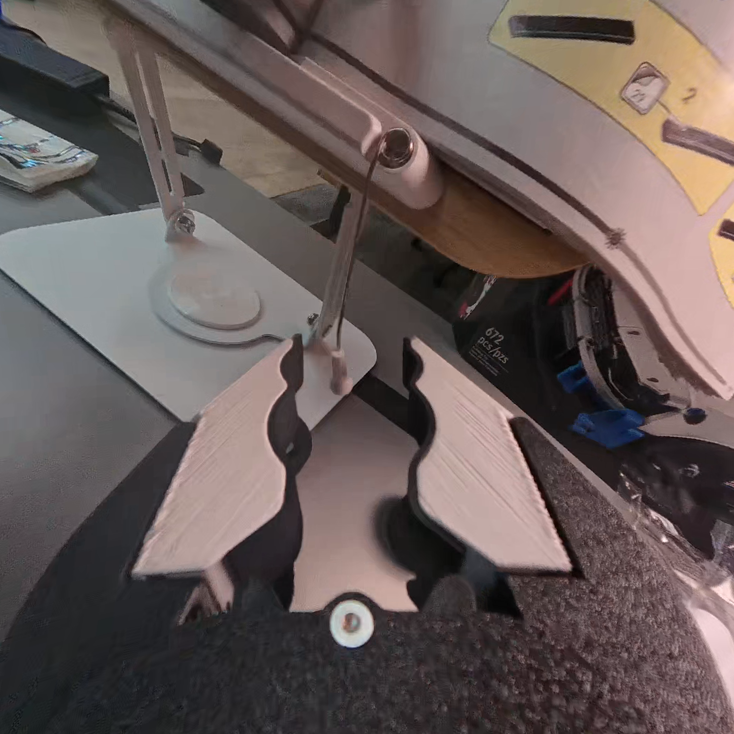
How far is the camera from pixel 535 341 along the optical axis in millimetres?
330

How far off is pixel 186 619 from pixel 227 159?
94.38 inches

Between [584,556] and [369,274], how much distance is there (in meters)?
0.37

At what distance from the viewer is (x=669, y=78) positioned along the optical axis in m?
0.11

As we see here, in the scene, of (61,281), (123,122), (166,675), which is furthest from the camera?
(123,122)

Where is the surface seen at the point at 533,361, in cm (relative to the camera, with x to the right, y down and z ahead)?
(14.4, -0.4, 33.8)

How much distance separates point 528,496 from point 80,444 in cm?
19.6

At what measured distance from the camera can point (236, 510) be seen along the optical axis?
0.07 m

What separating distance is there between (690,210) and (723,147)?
0.02m

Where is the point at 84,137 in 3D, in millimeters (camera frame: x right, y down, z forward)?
(-262, -212, 355)

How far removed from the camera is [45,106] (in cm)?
36.3

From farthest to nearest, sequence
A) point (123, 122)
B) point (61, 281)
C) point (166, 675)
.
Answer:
point (123, 122), point (61, 281), point (166, 675)

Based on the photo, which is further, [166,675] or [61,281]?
[61,281]

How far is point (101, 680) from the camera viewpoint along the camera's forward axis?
4.4 cm

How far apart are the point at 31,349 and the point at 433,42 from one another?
230mm

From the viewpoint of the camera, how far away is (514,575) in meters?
0.06

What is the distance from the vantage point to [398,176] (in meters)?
0.12

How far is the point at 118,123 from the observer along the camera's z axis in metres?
0.40

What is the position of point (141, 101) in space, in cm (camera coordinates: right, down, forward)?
(-12.5, -14.7, 21.3)

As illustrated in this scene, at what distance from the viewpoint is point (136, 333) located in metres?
0.23

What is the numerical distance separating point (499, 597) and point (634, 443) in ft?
1.04

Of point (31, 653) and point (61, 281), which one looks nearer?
point (31, 653)
